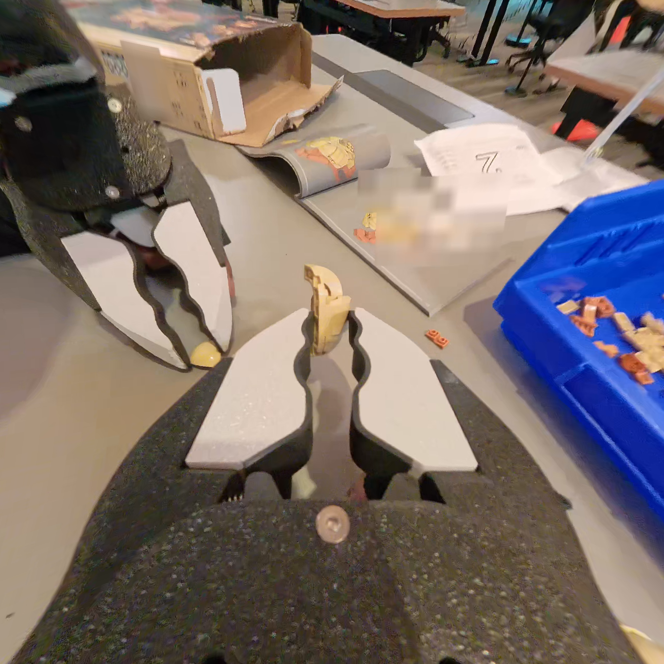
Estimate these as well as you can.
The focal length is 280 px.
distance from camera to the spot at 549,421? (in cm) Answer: 18.4
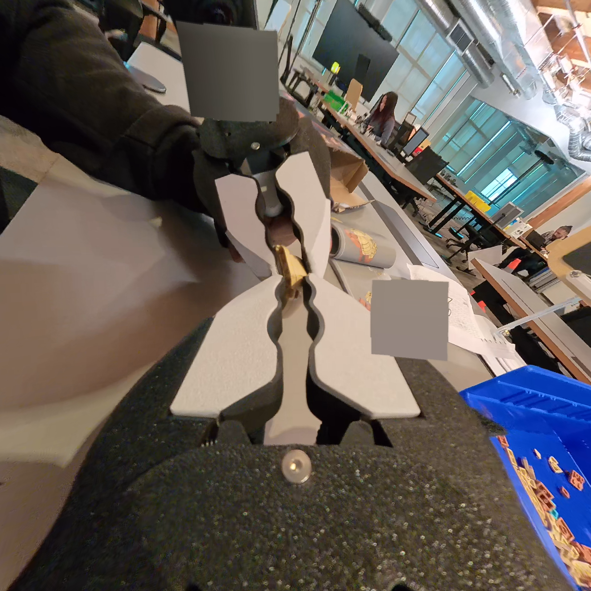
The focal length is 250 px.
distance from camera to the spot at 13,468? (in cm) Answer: 10.8
